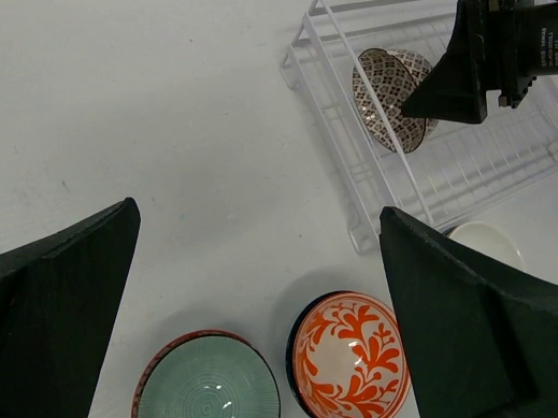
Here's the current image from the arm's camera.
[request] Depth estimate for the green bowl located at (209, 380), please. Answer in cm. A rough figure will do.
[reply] 35 cm
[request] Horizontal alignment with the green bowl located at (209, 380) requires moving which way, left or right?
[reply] Left
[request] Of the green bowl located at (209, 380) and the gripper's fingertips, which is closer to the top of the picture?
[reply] The gripper's fingertips
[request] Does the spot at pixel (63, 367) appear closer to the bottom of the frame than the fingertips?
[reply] Yes
